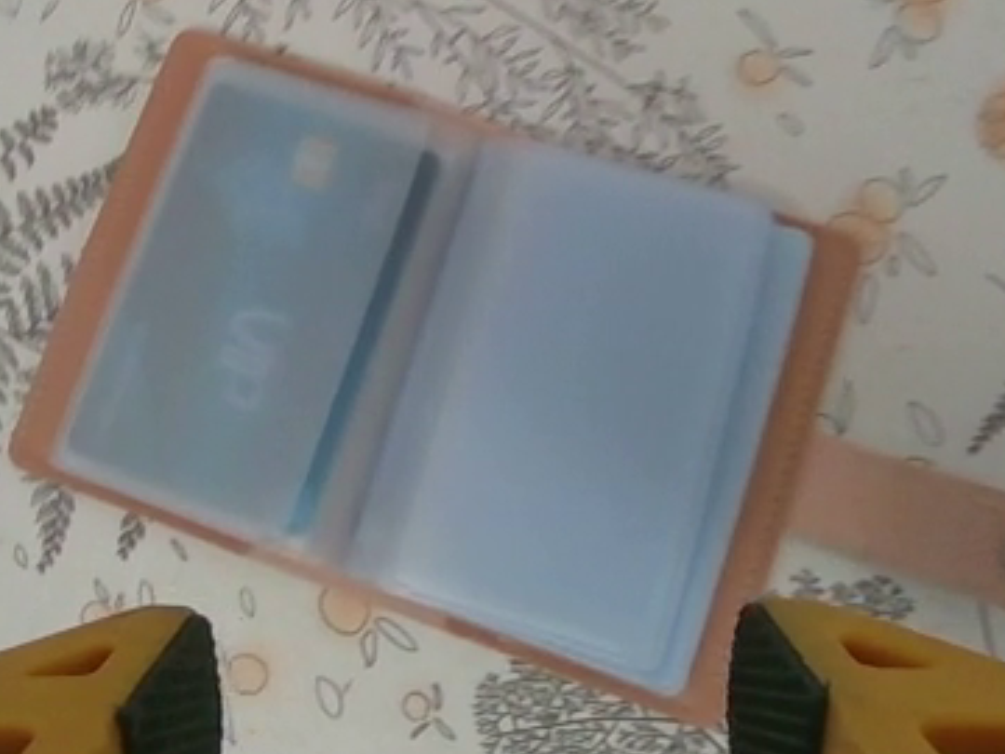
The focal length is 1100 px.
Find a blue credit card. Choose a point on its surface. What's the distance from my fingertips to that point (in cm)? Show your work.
Where the fingertips would meet: pixel (476, 658), depth: about 9.4 cm
Blue credit card: pixel (233, 350), depth: about 23.0 cm
Ahead = object depth - fingertip depth = 23.0 - 9.4 = 13.6 cm
Right of the fingertips: about -5.0 cm
Down from the fingertips: about -1.5 cm
Straight-line distance = sqrt(ahead^2 + right^2 + down^2) = sqrt(13.6^2 + (-5.0)^2 + (-1.5)^2) = 14.6 cm
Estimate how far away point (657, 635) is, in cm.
21.2
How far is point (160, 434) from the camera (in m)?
0.23
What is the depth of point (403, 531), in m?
0.22
